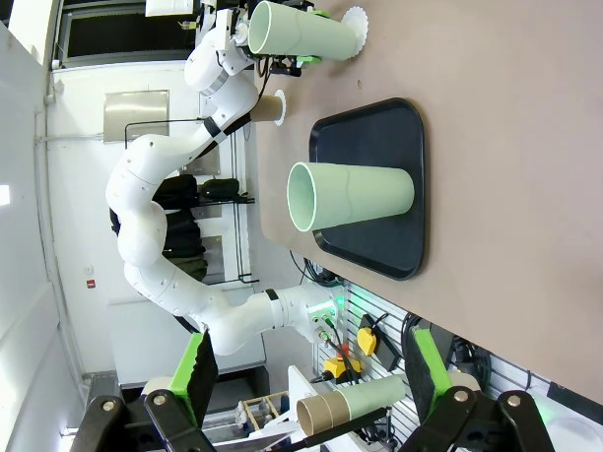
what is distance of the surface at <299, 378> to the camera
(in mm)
1194 mm
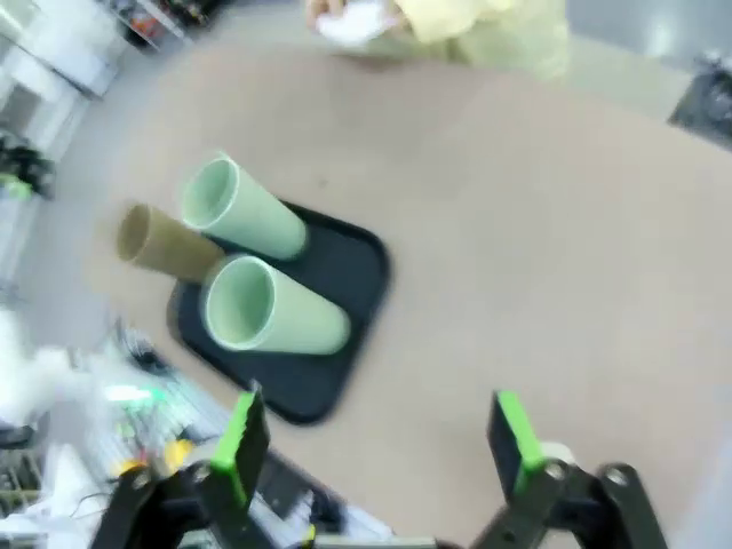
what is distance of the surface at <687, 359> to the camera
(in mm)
337 mm
